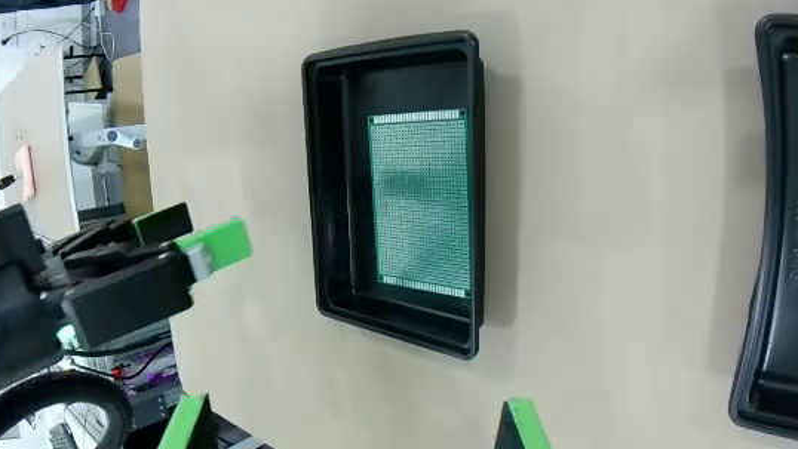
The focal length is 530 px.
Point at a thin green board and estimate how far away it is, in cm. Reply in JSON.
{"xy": [419, 150], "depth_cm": 33.6}
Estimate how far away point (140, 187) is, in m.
1.712
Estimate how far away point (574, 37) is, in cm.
24.9
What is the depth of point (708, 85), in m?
0.206
